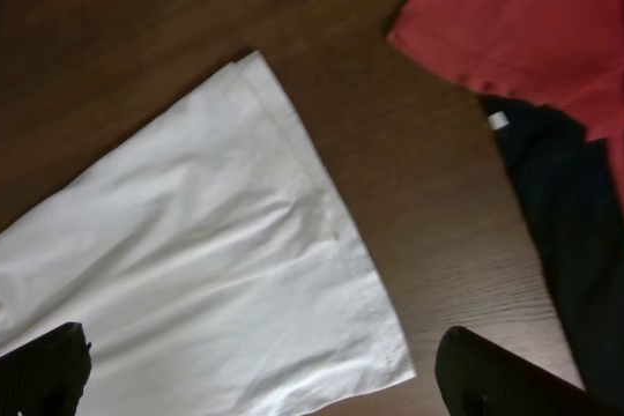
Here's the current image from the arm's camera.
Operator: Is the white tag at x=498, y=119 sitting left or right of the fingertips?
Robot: The answer is right.
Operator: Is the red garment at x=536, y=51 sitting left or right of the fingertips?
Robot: The answer is right.
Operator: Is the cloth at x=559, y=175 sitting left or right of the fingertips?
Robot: The answer is right.
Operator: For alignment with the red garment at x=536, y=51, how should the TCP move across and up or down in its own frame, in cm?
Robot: Move the gripper 19.7 cm right and 6.2 cm up.
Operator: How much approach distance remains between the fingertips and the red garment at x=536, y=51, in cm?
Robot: The red garment at x=536, y=51 is 22.1 cm ahead.
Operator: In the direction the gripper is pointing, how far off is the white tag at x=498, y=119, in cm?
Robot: Looks like 21.8 cm.
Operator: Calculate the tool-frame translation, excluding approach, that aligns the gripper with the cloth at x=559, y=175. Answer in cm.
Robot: The in-plane displacement from the gripper axis to the cloth at x=559, y=175 amounts to 22.5 cm right and 2.4 cm down.
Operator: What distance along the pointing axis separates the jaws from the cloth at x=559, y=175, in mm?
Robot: About 197 mm.
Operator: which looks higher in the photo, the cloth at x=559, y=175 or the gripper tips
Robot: The cloth at x=559, y=175 is higher in the photo.
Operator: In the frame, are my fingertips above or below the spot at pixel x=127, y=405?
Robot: The fingertips appear above the spot at pixel x=127, y=405 in the frame.
